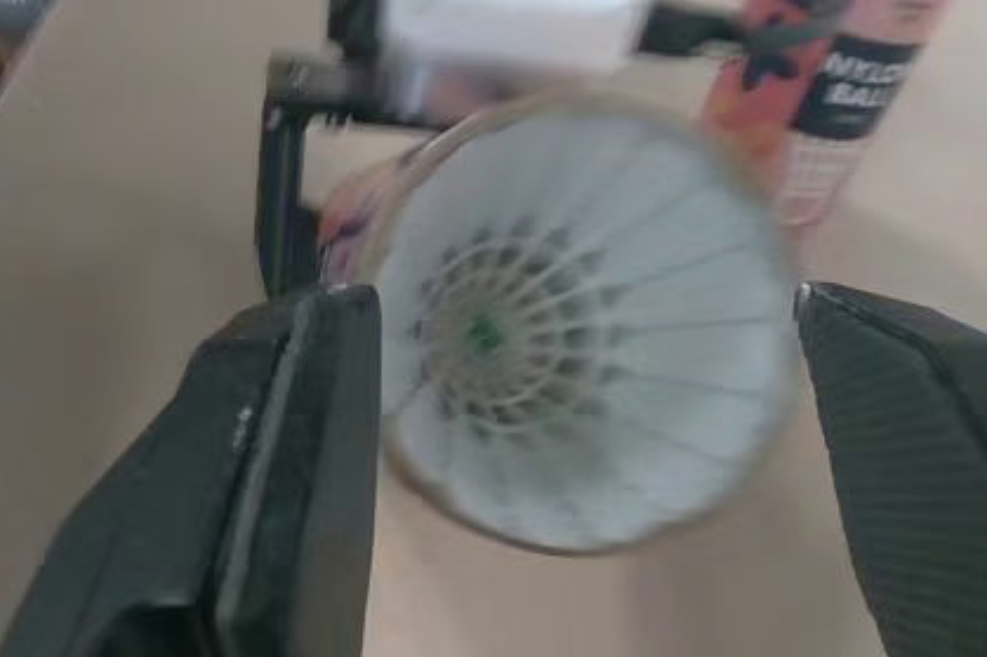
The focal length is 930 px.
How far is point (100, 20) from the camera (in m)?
0.390
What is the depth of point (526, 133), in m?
0.153
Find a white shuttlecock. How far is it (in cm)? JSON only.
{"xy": [578, 267], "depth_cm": 17.2}
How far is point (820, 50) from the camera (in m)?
0.328
